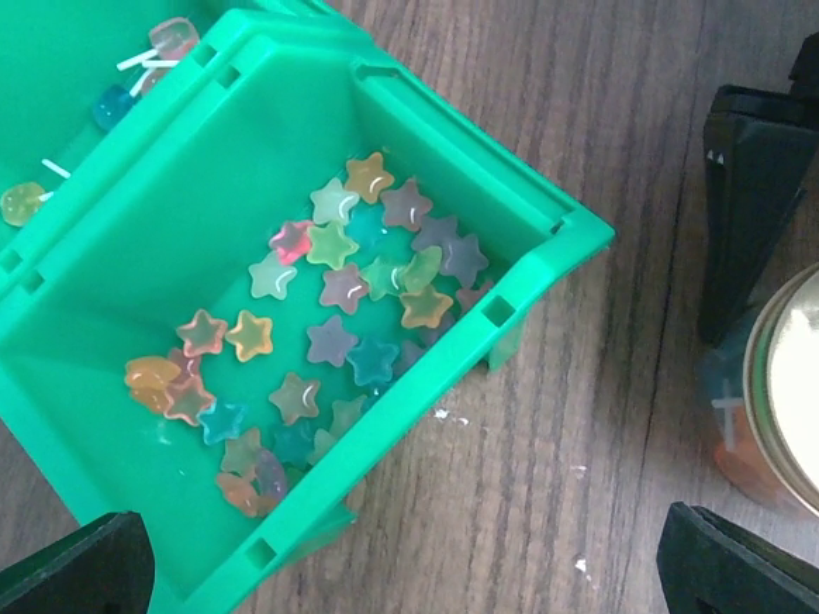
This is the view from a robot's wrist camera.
Along the tool's pointing axis, how far past the tip is the tan round lid located at (x=808, y=348)? A rough figure will do.

The axial distance from the jaws to the tan round lid located at (x=808, y=348) is 2 in.

Shift the hand to face the green plastic bin located at (x=173, y=200): how much over and up or down? A rough figure will do.

For a straight-on approach to the green plastic bin located at (x=173, y=200), shift the end effector 3 in to the left and 1 in up.

I need the approach-axis distance from the fingertips to the green plastic bin located at (x=173, y=200). A rough figure will do.

Moving straight along its axis, the tool tip reaches the level of the green plastic bin located at (x=173, y=200) after 5 in.

The tan round lid located at (x=808, y=348) — how much sideways and how much up or down to line up? A rough figure will do.

Lining the jaws up with the tan round lid located at (x=808, y=348) requires a translation of 4 in to the right and 0 in up.

